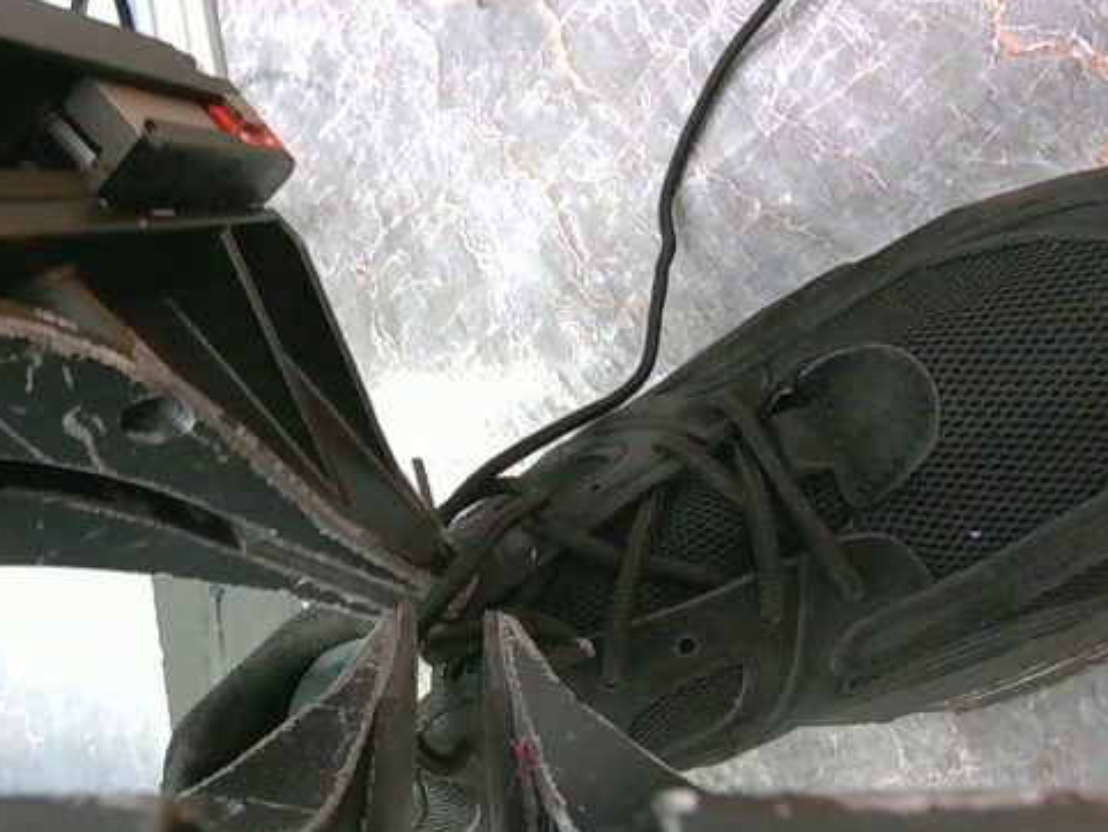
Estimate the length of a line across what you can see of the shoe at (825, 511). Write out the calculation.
True span ≈ 9.1 cm
Edges: (779, 302), (872, 720)
Span in the image = √((872 − 779)² + (720 − 302)²) = 428 px
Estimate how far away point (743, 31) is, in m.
0.263
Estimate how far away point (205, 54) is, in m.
0.490
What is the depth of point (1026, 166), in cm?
21.4
